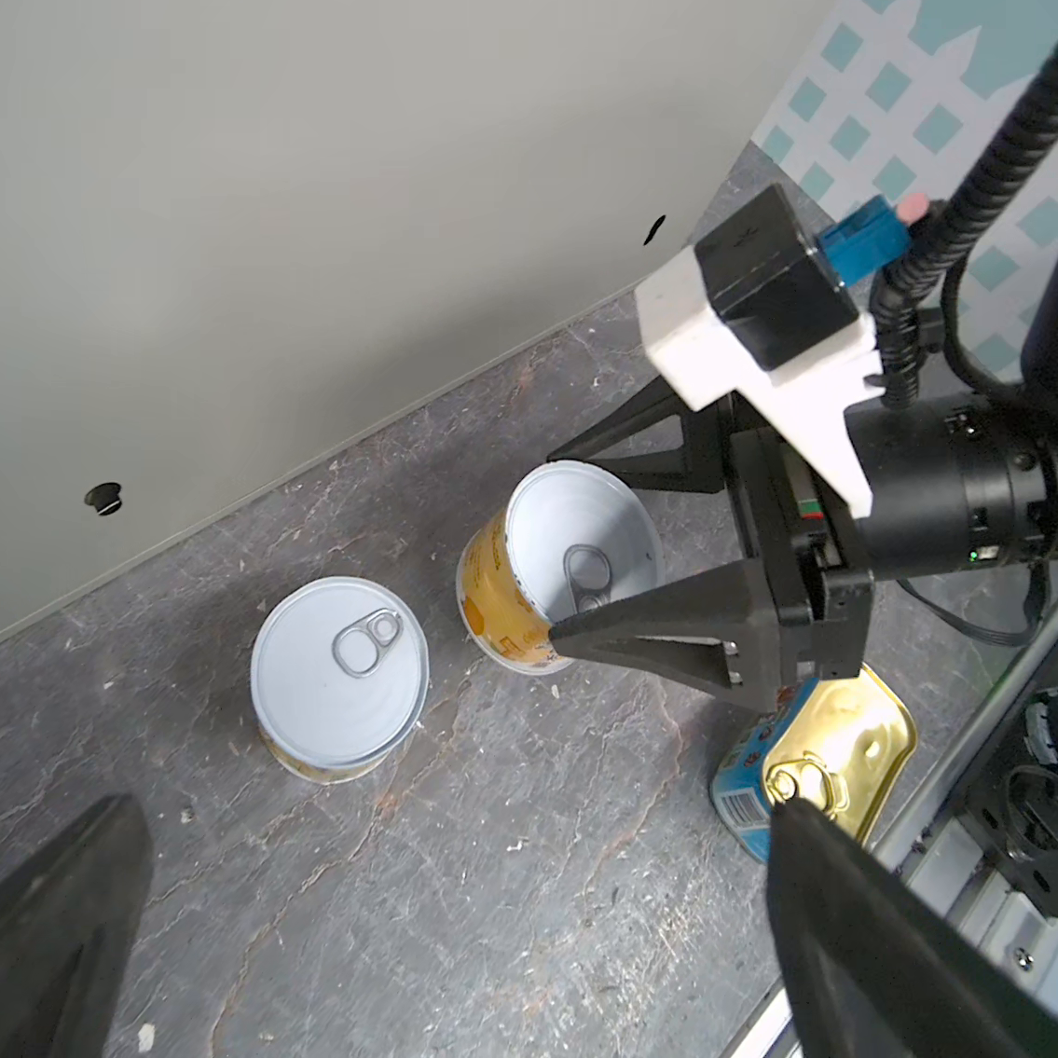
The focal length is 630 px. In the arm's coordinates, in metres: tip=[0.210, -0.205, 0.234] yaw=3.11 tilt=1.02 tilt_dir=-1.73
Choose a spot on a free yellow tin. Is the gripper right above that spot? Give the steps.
Free yellow tin: at (337, 665)
Spot straight below the gripper: (338, 869)
Error right in the image ≈ -0.010 m
Error up in the image ≈ 0.070 m
Image right, in the arm's axes = (cos(yaw), sin(yaw)) = (cos(3.11), sin(3.11)) = (-1.000, 0.032)
Image up, in the arm's axes = (-sin(yaw), cos(yaw)) = (-0.032, -1.000)
Move = error right × image right + error up × image up = -0.010 × (-1.000, 0.032) + 0.070 × (-0.032, -1.000) = (0.008, -0.070) m
Goal = tip + move = (0.210, -0.205) + (0.008, -0.070) = (0.218, -0.275) m
Distance to move = √(0.008² + (-0.070)²) = 0.070 m
Lined up (within 0.02 m)? 0.070 ≥ 0.02, so no
